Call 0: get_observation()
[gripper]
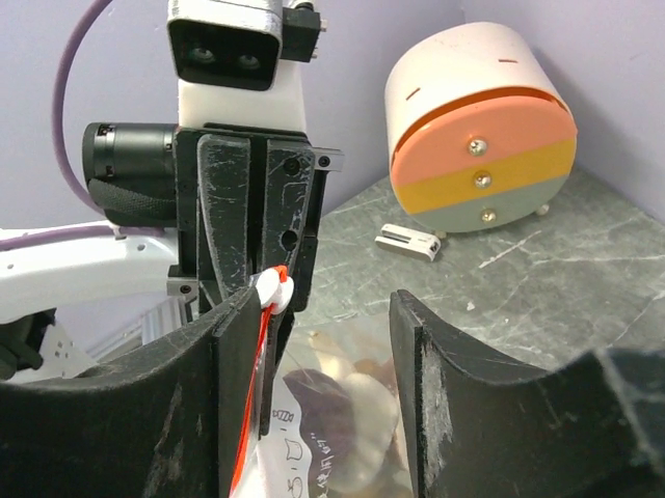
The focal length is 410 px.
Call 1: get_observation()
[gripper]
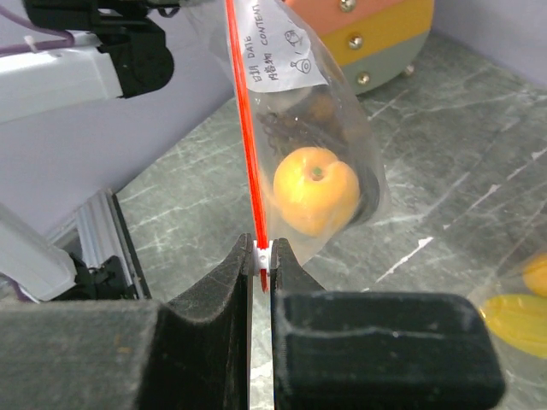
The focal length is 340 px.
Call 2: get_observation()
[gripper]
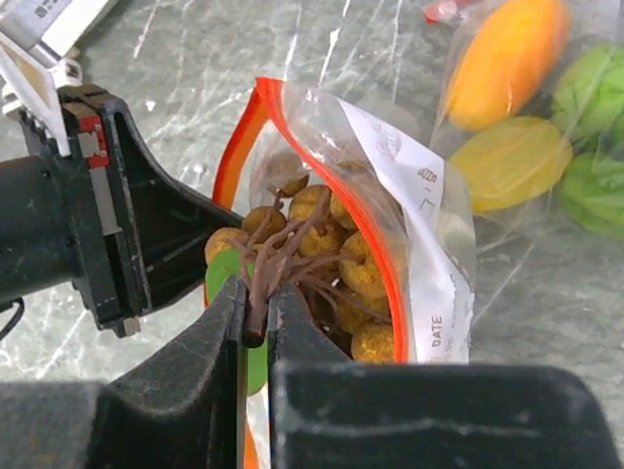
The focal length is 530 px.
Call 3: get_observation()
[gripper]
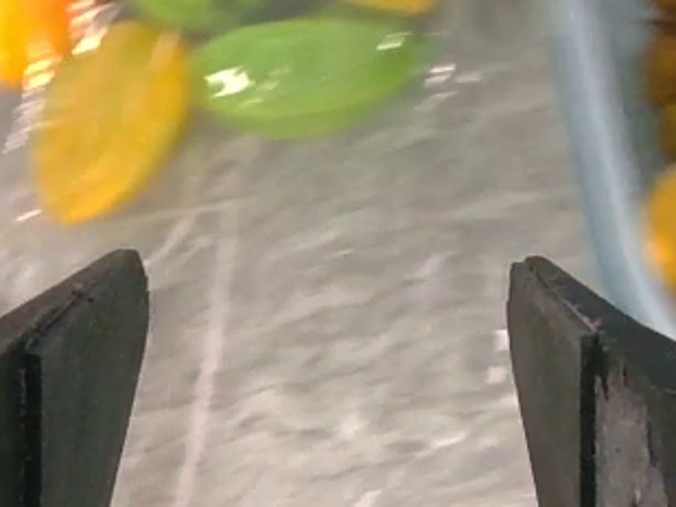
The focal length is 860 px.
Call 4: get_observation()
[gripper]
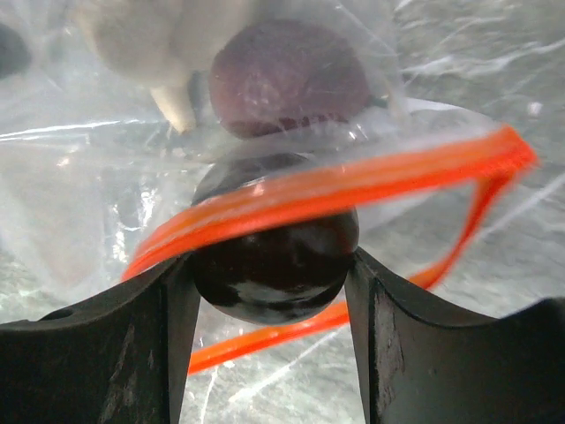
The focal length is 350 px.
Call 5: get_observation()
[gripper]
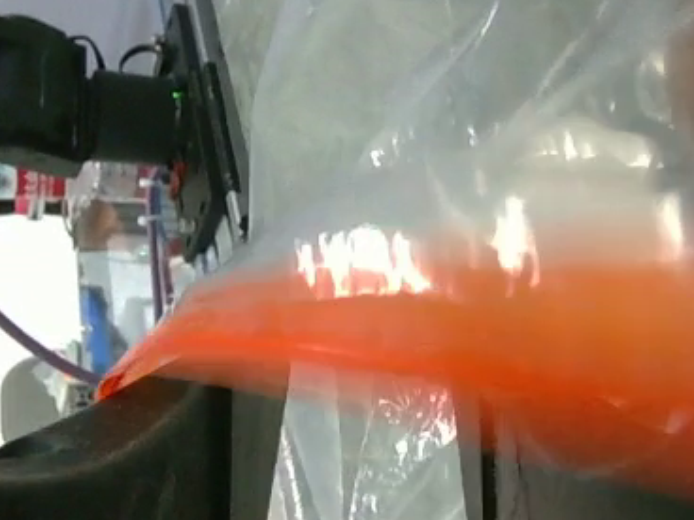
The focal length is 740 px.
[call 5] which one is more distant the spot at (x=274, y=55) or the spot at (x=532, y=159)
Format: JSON {"answer": "spot at (x=274, y=55)"}
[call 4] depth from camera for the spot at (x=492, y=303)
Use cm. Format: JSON {"answer_cm": 17.8}
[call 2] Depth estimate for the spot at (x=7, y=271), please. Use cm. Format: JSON {"answer_cm": 20.7}
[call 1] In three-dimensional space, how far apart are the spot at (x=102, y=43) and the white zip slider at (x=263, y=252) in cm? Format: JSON {"answer_cm": 30.9}
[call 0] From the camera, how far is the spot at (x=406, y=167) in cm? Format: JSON {"answer_cm": 50.2}
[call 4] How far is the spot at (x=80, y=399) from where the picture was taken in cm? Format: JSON {"answer_cm": 6.3}
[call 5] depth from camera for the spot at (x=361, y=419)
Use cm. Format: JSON {"answer_cm": 29.7}
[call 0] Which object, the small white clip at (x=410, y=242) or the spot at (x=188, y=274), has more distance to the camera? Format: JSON {"answer": "small white clip at (x=410, y=242)"}
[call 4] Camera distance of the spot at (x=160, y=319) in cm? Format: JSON {"answer_cm": 9.7}
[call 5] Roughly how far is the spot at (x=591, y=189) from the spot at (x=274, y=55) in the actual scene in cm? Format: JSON {"answer_cm": 25.1}
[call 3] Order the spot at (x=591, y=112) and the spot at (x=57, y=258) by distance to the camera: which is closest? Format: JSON {"answer": "spot at (x=591, y=112)"}
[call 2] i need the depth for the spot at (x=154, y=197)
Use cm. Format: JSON {"answer_cm": 23.9}
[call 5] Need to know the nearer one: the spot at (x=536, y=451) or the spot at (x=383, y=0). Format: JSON {"answer": "spot at (x=536, y=451)"}
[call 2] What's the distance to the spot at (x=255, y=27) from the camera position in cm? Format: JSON {"answer_cm": 52.8}
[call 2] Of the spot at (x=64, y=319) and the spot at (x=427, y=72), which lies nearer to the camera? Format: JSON {"answer": "spot at (x=427, y=72)"}
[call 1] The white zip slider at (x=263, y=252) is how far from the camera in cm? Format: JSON {"answer_cm": 12.2}
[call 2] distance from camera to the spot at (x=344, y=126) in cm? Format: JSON {"answer_cm": 19.9}
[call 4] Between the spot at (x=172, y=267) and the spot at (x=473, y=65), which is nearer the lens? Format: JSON {"answer": "spot at (x=172, y=267)"}
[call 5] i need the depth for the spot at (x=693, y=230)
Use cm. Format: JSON {"answer_cm": 15.9}
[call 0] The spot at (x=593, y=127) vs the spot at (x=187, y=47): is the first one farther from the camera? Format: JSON {"answer": true}
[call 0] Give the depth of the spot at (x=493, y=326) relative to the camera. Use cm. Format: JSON {"answer_cm": 55.3}
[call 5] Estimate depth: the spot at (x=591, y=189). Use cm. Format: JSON {"answer_cm": 18.5}
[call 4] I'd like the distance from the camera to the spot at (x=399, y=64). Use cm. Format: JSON {"answer_cm": 15.8}
